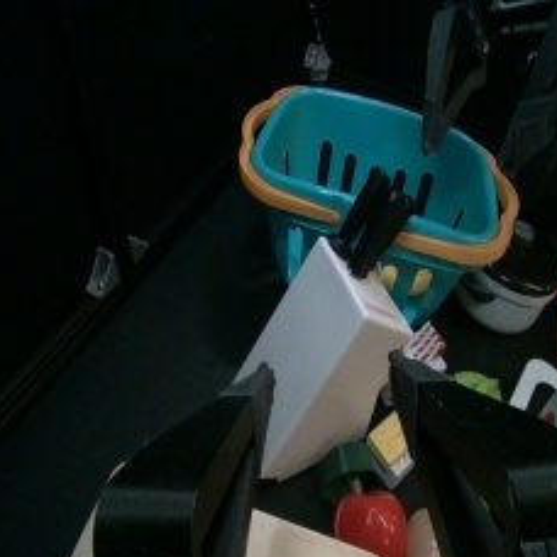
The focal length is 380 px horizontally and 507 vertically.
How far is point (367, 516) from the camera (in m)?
0.267
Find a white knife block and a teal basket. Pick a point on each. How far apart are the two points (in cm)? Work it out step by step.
White knife block: at (328, 355), depth: about 26.7 cm
Teal basket: at (389, 160), depth: about 46.3 cm
Offset across the image: about 18.2 cm
Depth offset = 46.3 - 26.7 = 19.6 cm
Straight-line distance = sqrt(offset across the image^2 + depth offset^2) = sqrt(18.2^2 + 19.6^2) = 26.7 cm
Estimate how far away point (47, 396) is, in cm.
32.7
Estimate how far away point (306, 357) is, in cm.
28.0
